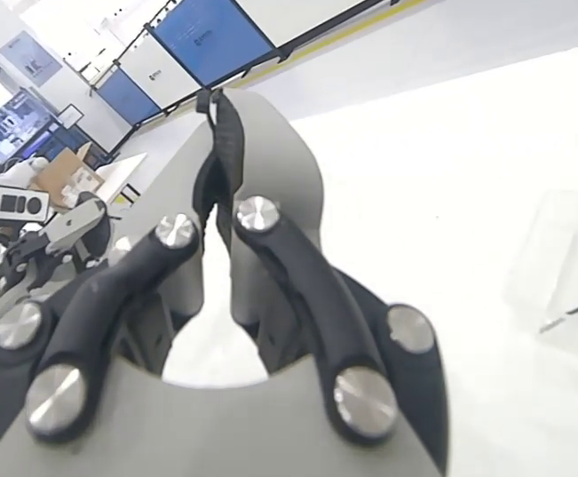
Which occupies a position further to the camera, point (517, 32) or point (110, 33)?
point (110, 33)

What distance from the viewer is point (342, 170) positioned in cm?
58.3

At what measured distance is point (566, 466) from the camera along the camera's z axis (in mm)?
280

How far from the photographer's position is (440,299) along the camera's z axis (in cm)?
37.9

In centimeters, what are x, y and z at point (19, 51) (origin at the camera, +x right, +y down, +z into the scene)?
(-265.2, -176.5, 325.9)

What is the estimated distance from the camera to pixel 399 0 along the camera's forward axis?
7.831 feet

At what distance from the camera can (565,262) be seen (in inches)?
12.92

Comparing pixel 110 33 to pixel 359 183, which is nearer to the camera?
pixel 359 183

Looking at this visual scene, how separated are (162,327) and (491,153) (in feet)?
1.379

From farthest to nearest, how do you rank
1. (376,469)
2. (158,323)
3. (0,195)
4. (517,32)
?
1. (517,32)
2. (0,195)
3. (158,323)
4. (376,469)

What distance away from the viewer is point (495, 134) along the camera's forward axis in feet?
1.411

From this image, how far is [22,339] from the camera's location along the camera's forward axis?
0.230ft

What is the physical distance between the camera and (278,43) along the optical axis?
3105 mm

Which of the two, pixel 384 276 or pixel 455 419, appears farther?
pixel 384 276

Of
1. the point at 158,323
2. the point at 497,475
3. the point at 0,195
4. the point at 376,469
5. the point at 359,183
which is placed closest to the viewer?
the point at 376,469

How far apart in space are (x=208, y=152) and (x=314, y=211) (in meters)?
0.035

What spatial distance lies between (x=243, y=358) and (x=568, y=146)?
15.36 inches

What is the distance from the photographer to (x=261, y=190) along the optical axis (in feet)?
0.327

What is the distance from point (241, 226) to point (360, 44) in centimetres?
269.1

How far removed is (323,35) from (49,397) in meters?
3.316

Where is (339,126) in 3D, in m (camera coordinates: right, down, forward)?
(0.083, -0.188, 0.647)

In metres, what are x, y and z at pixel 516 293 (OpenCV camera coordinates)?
(0.167, 0.033, 0.341)

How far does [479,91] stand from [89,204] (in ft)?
1.496
